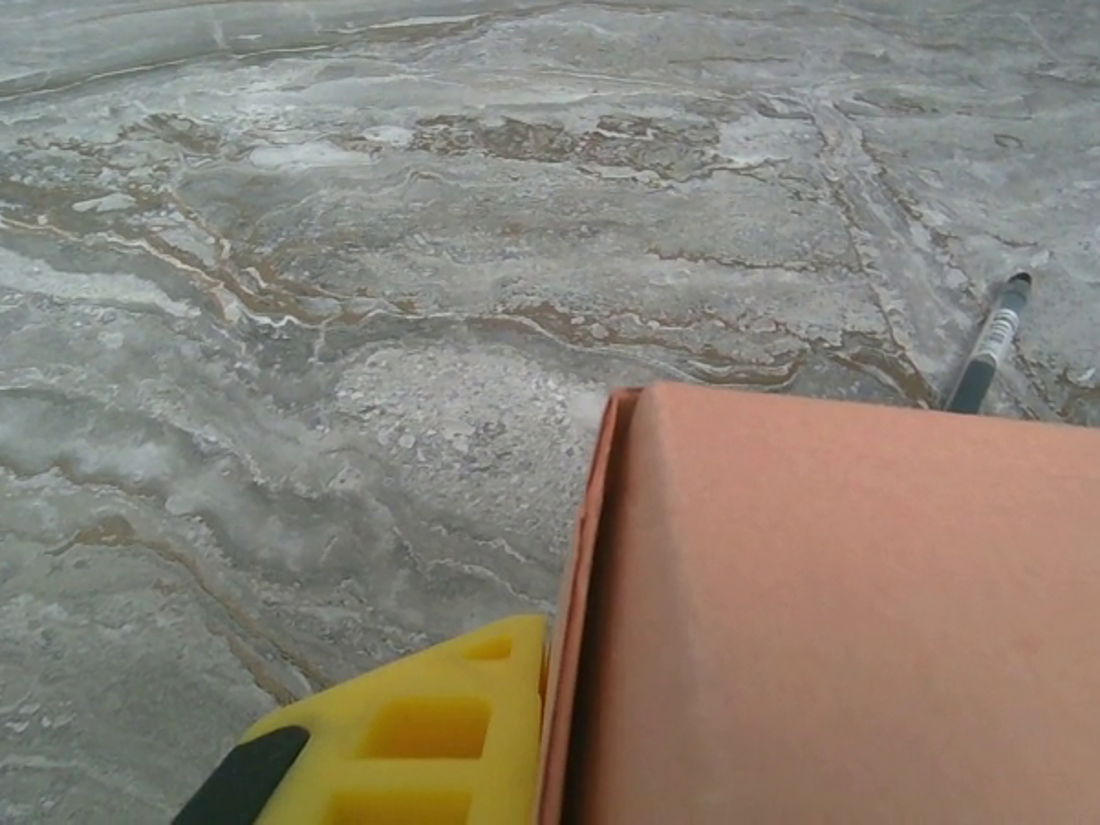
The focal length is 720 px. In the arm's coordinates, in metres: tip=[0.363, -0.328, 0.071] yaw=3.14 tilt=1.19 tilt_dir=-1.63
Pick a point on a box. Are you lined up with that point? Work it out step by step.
Box: pixel (841, 613)
Where the gripper would land if lowered straight down: (519, 766)
Gap right in the image: about 0.016 m
Gap up in the image: about -0.012 m, after correcting for the viewing angle (in raw pixels, the point is above the landing spot)
Image right, in the arm's axes = (cos(yaw), sin(yaw)) = (cos(3.14), sin(3.14)) = (-1.000, 0.002)
Image up, in the arm's axes = (-sin(yaw), cos(yaw)) = (-0.002, -1.000)
Move = gap right * image right + gap up * image up = 0.016 * (-1.000, 0.002) + (-0.012) * (-0.002, -1.000) = (-0.016, 0.012) m
Target = tip + move = (0.363, -0.328) + (-0.016, 0.012) = (0.347, -0.316) m
Distance to move = sqrt((-0.016)^2 + 0.012^2) = 0.02000 m
Lined up (within 0.02 m)? 0.02000 >= 0.02, so no
